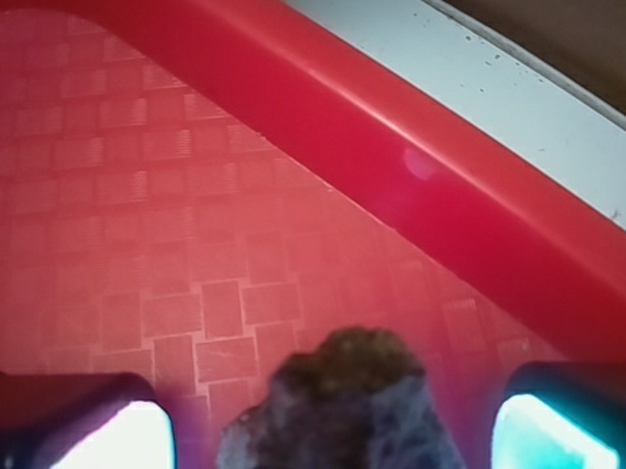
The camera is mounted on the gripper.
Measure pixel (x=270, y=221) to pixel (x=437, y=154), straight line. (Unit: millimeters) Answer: approx 32 millimeters
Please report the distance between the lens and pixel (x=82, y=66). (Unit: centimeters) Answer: Roughly 9.0 centimeters.
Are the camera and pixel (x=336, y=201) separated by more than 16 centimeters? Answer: No.
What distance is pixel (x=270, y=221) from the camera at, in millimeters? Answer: Roughly 82 millimeters.
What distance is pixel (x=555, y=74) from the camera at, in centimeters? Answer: Approximately 10.6 centimeters.
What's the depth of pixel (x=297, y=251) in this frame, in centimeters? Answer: I'd say 8.0 centimeters.
